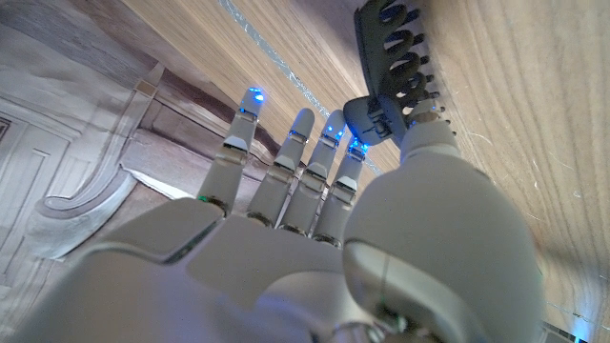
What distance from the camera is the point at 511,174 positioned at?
0.196m

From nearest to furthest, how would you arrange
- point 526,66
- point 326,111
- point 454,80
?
point 526,66
point 454,80
point 326,111

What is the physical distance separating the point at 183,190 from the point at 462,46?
471 millimetres

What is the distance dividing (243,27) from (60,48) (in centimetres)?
29.4

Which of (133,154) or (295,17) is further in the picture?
(133,154)

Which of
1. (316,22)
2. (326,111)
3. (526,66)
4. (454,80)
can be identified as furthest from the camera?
(326,111)

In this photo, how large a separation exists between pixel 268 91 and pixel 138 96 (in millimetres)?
221

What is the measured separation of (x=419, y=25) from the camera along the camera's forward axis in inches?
5.23

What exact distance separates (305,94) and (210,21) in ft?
0.465

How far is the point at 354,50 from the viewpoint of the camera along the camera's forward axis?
17.8cm

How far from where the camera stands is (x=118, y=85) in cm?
34.2

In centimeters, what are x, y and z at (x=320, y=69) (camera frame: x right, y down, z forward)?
(1.3, -10.5, 22.1)

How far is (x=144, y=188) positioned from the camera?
0.404m

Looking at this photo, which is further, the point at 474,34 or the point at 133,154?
the point at 133,154

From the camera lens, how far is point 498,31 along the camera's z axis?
0.115 meters

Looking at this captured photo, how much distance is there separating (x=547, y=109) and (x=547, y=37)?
0.154ft

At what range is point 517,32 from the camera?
0.111 m

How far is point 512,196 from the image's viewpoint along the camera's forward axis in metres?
0.221

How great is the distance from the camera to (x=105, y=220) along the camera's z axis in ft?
1.257

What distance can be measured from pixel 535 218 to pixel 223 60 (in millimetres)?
443

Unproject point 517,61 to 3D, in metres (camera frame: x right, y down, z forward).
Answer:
(0.119, -0.062, 0.121)

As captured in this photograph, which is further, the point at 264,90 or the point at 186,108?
the point at 186,108

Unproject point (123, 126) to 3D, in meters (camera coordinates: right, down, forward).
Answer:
(-0.297, -0.078, 0.341)
